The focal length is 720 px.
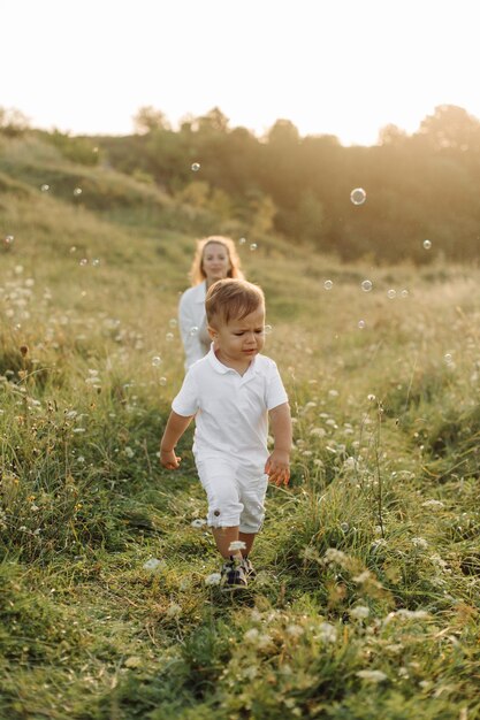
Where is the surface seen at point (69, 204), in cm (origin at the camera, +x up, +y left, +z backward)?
(511, 559, -2352)

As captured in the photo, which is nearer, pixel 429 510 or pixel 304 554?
pixel 304 554

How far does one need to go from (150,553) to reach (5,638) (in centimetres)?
117

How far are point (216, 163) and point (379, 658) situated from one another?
192ft

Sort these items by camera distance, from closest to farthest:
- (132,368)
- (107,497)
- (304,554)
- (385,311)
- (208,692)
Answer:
(208,692), (304,554), (107,497), (132,368), (385,311)

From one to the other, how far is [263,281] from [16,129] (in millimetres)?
25294

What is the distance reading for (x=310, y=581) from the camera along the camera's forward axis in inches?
143

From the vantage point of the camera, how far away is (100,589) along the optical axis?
11.8 feet

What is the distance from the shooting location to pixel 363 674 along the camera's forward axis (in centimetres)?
248

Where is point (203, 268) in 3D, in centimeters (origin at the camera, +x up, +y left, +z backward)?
(85, 34, -662)

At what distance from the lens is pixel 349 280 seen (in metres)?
21.2

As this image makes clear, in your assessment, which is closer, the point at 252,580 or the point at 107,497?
the point at 252,580

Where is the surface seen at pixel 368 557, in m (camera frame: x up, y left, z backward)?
(-1.02, -0.67, -3.70)

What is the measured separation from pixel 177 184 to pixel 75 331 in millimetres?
44859

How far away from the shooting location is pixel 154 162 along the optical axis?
195ft

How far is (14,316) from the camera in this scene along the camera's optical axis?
6.97 m

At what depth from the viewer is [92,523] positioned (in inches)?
164

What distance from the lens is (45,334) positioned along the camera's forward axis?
22.4 feet

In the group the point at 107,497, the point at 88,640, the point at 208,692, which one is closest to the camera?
the point at 208,692

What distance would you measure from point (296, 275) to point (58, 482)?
16964 mm

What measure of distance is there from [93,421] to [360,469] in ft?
6.33

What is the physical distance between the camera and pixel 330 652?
2.67m
